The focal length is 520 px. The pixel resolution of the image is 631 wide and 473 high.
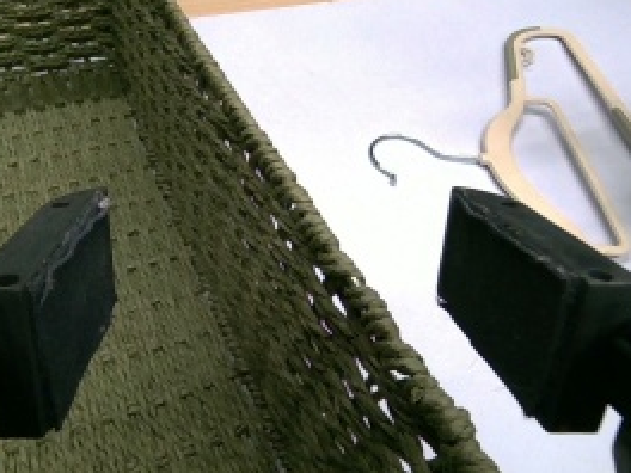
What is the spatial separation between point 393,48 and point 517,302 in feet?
1.38

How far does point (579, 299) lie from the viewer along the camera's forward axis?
0.08 meters

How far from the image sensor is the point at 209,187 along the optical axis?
21.9 centimetres

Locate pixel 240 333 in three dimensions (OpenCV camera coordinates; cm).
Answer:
(-3.4, 4.3, 23.1)

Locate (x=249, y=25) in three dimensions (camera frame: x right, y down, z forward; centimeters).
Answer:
(-5.9, -18.9, 45.5)

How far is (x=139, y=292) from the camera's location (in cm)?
25.2

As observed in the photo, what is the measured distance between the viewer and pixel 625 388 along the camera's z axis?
77 millimetres

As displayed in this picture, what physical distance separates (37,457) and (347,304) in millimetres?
147

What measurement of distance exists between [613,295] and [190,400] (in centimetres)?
18.6

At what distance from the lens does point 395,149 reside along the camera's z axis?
375mm

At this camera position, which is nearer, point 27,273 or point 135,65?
point 27,273

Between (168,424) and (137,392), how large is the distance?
20 millimetres

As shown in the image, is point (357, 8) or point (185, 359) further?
point (357, 8)

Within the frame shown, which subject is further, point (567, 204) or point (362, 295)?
point (567, 204)

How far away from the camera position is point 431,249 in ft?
1.05

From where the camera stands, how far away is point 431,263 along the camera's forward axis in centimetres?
31.2

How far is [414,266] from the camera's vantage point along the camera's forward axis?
309 millimetres

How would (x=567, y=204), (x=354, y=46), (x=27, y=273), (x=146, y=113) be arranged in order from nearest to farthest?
1. (x=27, y=273)
2. (x=146, y=113)
3. (x=567, y=204)
4. (x=354, y=46)

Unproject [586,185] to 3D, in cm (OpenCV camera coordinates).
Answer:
(19.0, -3.7, 39.4)

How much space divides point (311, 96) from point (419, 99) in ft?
0.29

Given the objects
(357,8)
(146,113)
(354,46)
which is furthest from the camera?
(357,8)

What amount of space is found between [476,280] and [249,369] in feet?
0.51

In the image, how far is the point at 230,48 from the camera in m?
0.42
